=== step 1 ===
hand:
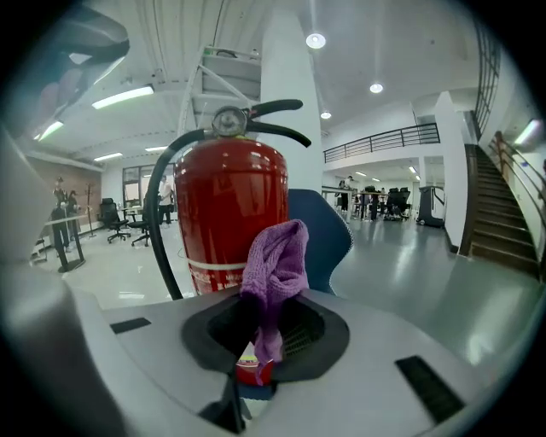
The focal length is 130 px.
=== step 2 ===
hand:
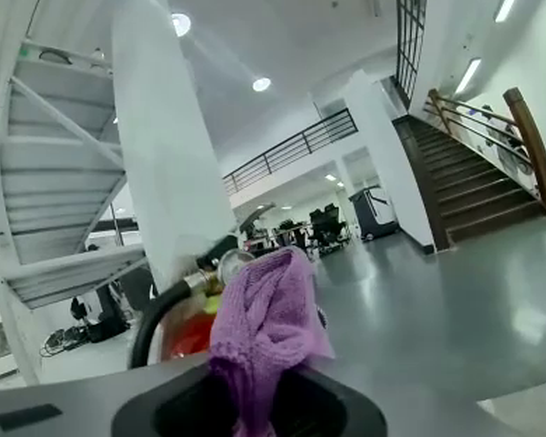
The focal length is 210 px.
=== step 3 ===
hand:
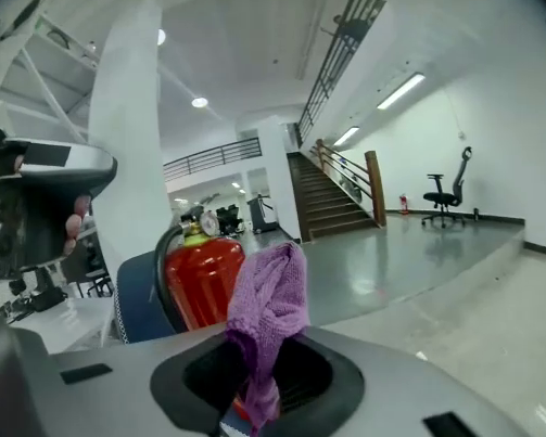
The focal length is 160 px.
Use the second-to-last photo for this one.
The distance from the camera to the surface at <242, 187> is 23 ft.
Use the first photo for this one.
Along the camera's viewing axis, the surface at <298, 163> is 2 ft out.
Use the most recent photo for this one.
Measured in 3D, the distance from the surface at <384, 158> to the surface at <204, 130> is 20 ft.
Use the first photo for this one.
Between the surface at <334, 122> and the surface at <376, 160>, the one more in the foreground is the surface at <376, 160>.
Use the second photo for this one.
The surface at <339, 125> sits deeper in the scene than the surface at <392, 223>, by 6 ft.
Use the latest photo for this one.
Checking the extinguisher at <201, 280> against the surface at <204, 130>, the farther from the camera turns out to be the surface at <204, 130>.
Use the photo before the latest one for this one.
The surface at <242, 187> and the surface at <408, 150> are 18 ft apart.
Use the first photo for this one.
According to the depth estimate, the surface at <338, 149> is 18 ft from the camera.
